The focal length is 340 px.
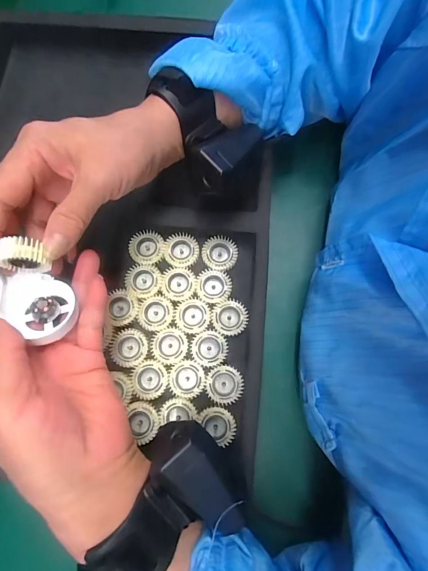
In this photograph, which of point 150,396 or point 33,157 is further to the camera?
point 150,396

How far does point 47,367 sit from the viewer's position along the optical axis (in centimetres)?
21.4

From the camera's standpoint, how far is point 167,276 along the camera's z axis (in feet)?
0.983

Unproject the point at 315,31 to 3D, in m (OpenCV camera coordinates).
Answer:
(0.080, -0.200, 0.265)

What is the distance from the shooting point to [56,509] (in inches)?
6.64

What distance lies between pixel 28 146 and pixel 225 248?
169 millimetres

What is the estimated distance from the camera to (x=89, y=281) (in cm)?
23.5

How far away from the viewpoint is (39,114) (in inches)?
13.67

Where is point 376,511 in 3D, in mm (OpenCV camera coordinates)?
(82, 114, 170)

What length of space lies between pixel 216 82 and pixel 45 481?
26.4 cm

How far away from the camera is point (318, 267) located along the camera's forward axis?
0.882ft

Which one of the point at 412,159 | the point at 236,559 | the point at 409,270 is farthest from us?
the point at 412,159

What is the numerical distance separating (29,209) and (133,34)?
0.796ft

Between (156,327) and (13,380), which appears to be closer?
(13,380)

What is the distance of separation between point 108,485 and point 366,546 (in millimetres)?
130

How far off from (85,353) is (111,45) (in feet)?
1.094

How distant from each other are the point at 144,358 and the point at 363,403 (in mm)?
169

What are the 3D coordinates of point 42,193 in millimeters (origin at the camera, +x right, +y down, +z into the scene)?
(-123, -66, 241)

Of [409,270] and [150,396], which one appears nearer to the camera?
[409,270]

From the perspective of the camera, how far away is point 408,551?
0.145 m

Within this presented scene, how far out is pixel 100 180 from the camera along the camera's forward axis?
20.8 centimetres

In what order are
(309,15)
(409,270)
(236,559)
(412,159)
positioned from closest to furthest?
(409,270)
(236,559)
(412,159)
(309,15)

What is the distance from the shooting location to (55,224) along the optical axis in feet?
0.700
